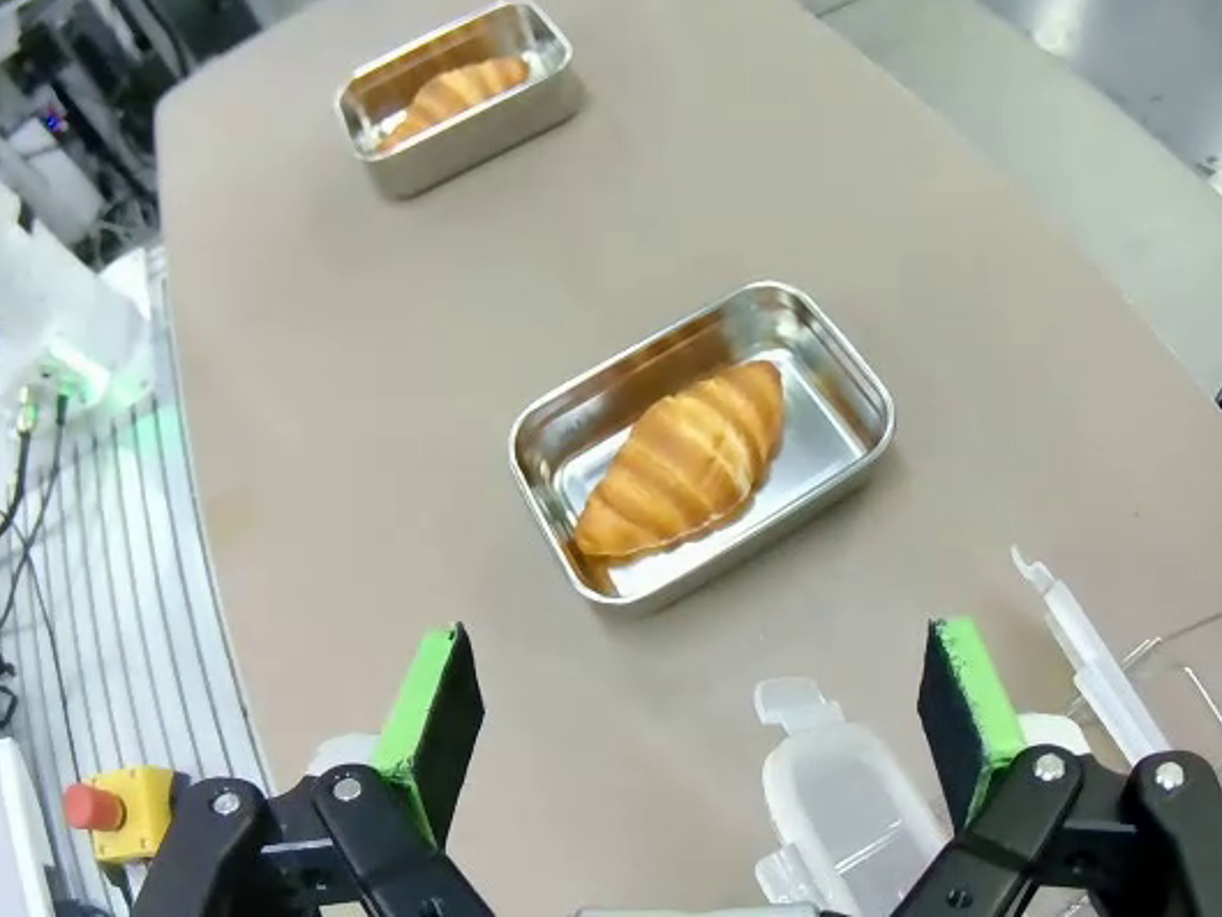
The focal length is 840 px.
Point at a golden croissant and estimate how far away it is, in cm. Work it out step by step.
Pixel: (694, 460)
Edge pixels: (580, 516), (781, 416)
Size in pixels = √((781 − 580)² + (516 − 416)²) = 225 px
Actual size ≈ 12.1 cm
Distance = focal length × actual size ÷ size in pixels = 840 × 12.1 ÷ 225 = 45.2 cm
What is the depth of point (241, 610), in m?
0.480
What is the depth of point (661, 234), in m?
0.566
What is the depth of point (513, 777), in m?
0.400
